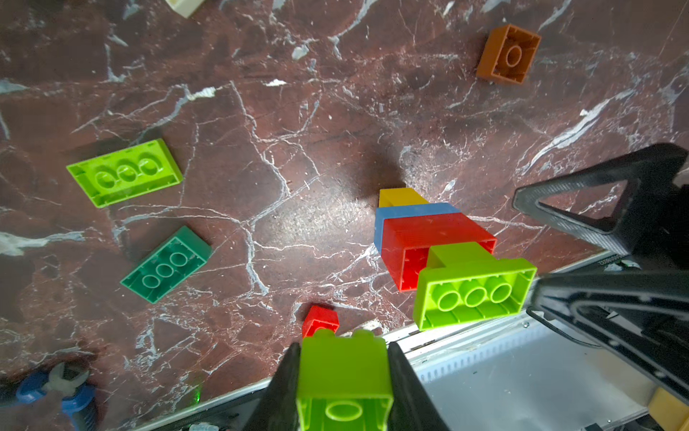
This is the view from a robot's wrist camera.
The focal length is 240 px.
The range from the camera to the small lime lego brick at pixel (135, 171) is eighteen centimetres.
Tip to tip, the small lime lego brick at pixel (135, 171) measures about seven centimetres.
